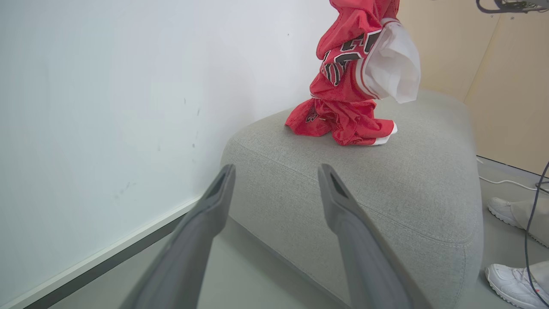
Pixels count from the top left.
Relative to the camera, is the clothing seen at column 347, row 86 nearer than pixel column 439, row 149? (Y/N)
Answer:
Y
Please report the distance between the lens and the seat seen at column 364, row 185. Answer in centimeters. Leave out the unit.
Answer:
36.5
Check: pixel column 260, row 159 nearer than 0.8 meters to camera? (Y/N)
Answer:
Y
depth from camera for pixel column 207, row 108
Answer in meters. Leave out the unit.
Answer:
0.586
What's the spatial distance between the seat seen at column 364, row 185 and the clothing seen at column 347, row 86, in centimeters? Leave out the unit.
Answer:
17.8
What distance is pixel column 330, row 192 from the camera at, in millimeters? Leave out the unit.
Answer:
96
